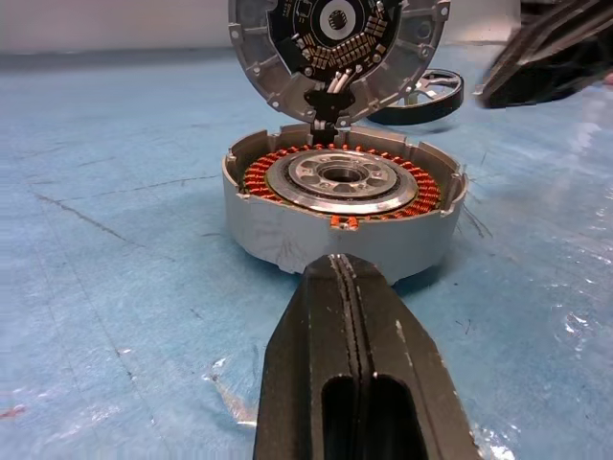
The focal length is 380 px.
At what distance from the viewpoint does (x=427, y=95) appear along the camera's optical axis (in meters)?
0.309

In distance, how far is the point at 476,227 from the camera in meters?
0.179

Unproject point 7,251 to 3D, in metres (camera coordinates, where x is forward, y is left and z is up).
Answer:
(0.148, 0.119, -0.007)

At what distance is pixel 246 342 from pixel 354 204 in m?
0.060

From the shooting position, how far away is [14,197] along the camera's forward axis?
182 millimetres

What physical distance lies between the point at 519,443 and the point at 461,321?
41 mm

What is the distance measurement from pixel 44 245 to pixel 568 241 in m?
0.229

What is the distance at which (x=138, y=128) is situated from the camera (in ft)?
0.878

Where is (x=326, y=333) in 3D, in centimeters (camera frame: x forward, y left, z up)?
(6.7, -0.3, -1.8)

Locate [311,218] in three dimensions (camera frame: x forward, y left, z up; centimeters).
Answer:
(11.9, -0.1, 0.5)

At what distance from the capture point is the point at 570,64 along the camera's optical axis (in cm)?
13.1

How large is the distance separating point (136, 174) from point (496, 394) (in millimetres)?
196

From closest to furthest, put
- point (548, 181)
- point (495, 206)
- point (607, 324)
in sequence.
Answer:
point (607, 324), point (495, 206), point (548, 181)

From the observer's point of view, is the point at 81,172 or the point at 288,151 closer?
the point at 288,151

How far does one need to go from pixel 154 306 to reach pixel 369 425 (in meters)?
0.090

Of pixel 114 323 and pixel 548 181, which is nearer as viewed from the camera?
pixel 114 323

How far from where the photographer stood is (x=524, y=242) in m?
0.170

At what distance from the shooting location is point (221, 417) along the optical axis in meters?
0.096

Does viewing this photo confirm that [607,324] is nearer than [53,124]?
Yes

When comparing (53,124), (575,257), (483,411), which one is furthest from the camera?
(53,124)

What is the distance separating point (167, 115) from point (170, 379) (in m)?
0.245

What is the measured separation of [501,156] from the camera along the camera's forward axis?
0.257m

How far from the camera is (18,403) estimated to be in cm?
9.7
